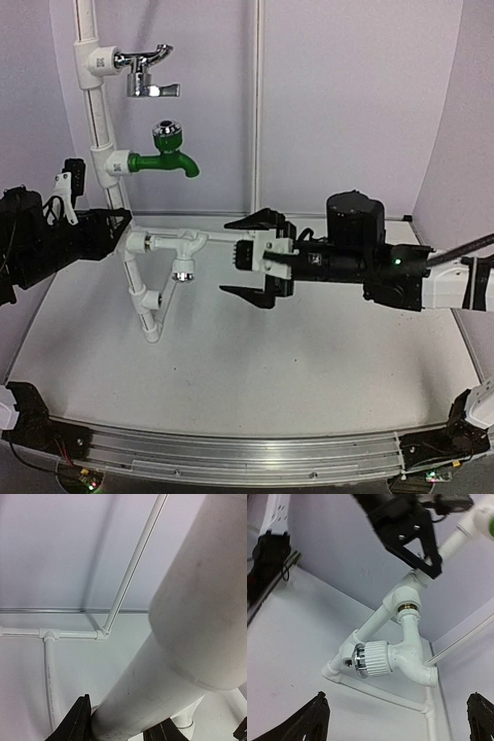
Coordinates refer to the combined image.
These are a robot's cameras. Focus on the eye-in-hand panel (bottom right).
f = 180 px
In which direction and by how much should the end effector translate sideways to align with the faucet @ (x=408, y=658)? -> 1cm to the right
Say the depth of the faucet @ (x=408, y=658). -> 17cm
